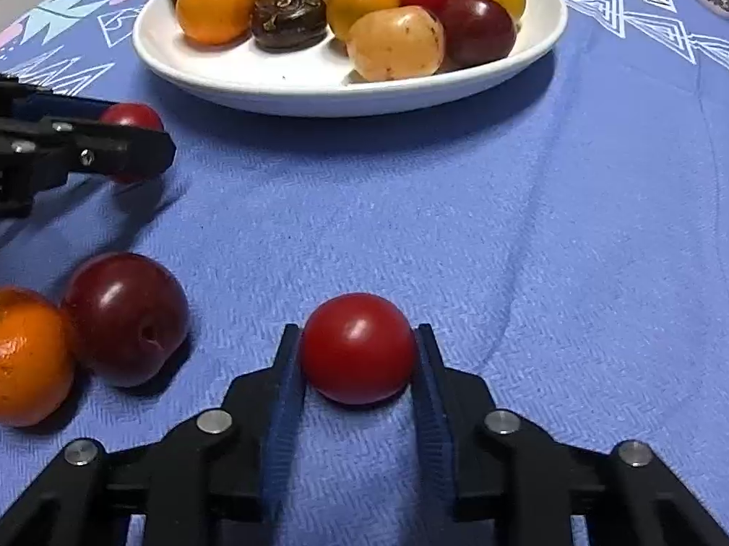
What's the grasp width for the red tomato at <356, 348>, in inches? Leave out the unit. -> 1.2
Out of the red tomato at <356, 348> and the white plate, which one is the farther away? -> white plate
I want to know how far the white plate at <304, 94> is from the red tomato at <356, 348>. [inches] Leave out the unit. -> 3.7
